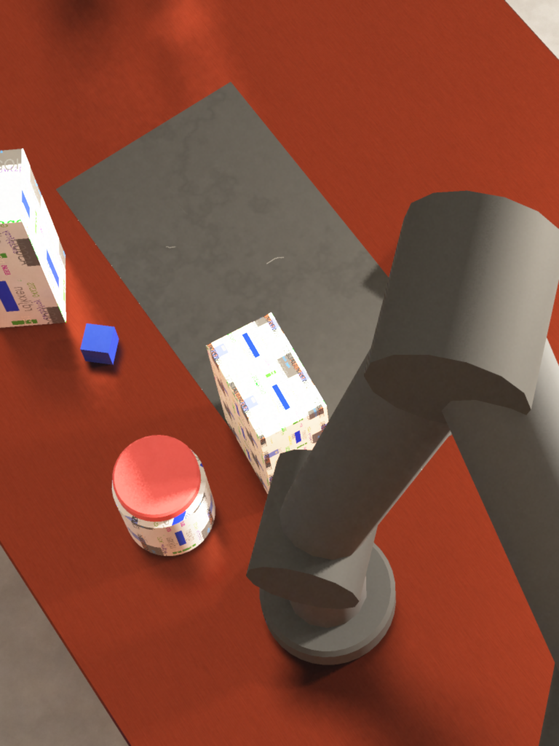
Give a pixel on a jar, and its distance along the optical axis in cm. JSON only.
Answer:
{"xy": [163, 495], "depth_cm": 150.0}

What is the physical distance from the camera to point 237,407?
148.6cm

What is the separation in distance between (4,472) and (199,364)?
0.686 ft

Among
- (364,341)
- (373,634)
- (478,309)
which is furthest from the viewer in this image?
(364,341)

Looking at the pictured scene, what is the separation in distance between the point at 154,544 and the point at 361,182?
1.400 feet

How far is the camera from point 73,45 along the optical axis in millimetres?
1818

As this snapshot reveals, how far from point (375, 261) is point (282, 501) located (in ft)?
1.335

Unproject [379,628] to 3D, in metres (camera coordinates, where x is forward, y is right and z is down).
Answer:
(1.513, 0.086, 0.220)

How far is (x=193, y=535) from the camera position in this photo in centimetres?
155.5

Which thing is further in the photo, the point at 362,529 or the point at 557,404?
the point at 362,529

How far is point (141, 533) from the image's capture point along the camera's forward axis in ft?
5.039

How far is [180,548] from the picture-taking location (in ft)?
5.145

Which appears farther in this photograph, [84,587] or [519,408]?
[84,587]

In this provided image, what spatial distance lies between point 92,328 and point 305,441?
0.894 feet

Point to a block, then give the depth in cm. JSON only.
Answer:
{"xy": [99, 344], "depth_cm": 164.8}

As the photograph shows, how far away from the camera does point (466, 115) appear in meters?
1.750

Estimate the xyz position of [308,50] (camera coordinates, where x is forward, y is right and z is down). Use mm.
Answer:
(1794, 29, -330)

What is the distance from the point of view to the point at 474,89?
5.780 ft

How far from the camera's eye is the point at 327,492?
120.0 centimetres
